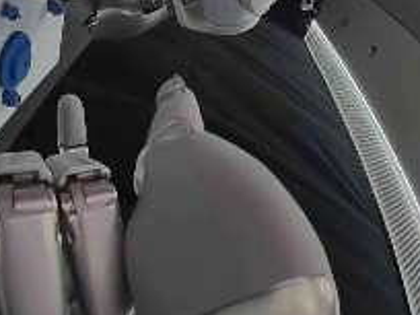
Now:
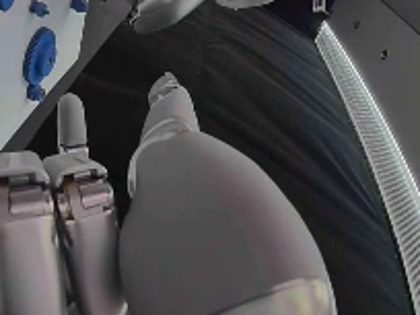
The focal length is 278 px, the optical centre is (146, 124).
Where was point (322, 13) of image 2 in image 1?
[310, 11]
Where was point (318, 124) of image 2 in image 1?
[308, 122]
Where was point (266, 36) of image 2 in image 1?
[254, 35]
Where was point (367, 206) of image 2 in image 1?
[359, 203]
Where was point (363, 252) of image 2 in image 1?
[355, 249]
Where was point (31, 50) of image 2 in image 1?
[5, 54]
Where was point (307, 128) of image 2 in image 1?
[297, 127]
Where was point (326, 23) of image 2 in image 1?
[314, 21]
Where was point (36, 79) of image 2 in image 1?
[10, 84]
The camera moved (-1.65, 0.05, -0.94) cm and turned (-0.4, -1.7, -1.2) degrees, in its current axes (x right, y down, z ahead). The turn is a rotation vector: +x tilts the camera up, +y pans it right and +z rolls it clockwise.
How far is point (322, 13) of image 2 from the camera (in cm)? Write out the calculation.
Same point in image 1: (310, 11)
Lens distortion: too large to triangulate
Depth ≈ 277.4 cm
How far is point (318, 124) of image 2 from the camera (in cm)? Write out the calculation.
Same point in image 1: (308, 122)
Lens distortion: too large to triangulate
Depth ≈ 155.8 cm
